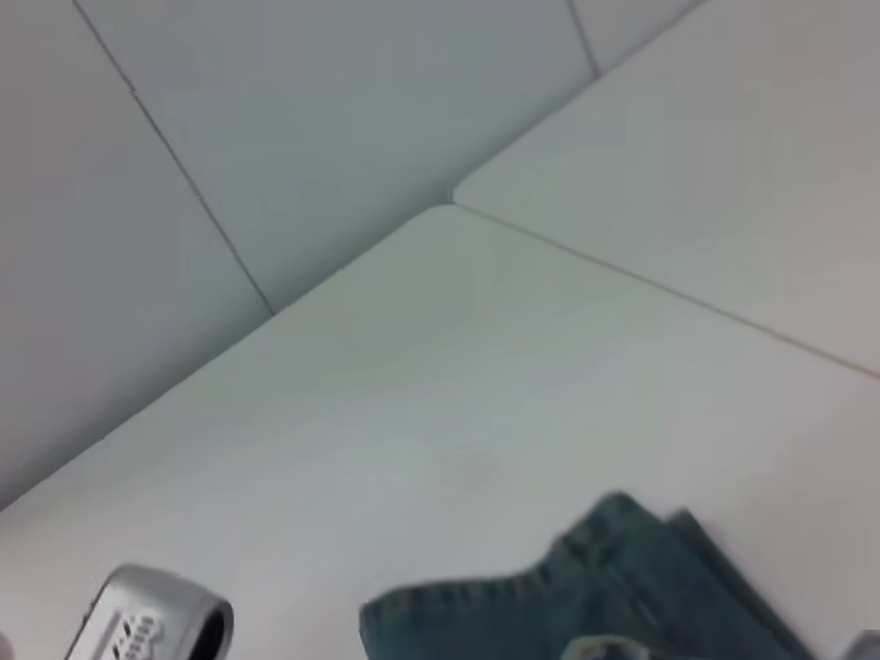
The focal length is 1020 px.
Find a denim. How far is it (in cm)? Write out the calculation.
Location: (638, 578)
Edge pixels: (381, 597), (744, 581)
Apparent span = √((744 − 381)² + (597 − 581)²) = 363 px
Actual span ≈ 18.4 cm
Depth = focal length × actual span / apparent span = 1020 × 18.4 / 363 = 51.7 cm
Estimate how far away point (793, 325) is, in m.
0.61
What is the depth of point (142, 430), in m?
0.87
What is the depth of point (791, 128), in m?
0.78
